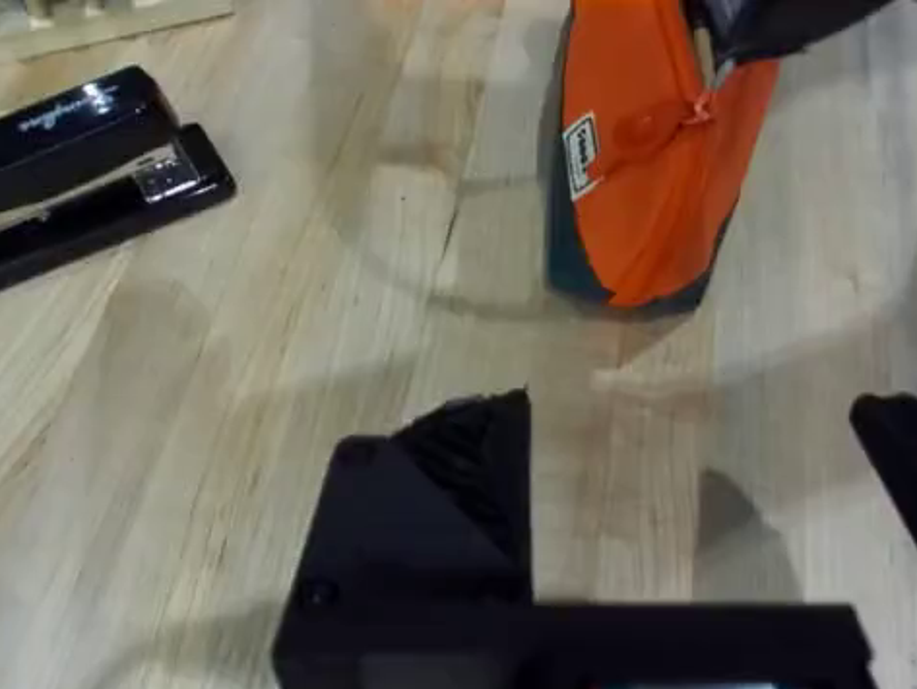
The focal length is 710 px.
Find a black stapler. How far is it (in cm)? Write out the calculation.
Location: (84, 171)
Edges: (21, 111), (79, 257)
Size in pixels = √((79 - 21)² + (257 - 111)²) = 157 px
Real size ≈ 6.5 cm
Distance from the camera = focal length · real size / size in pixels = 710 · 6.5 / 157 = 29.4 cm
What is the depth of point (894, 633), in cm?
29.6
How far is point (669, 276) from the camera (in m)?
0.299
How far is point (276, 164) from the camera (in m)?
0.351
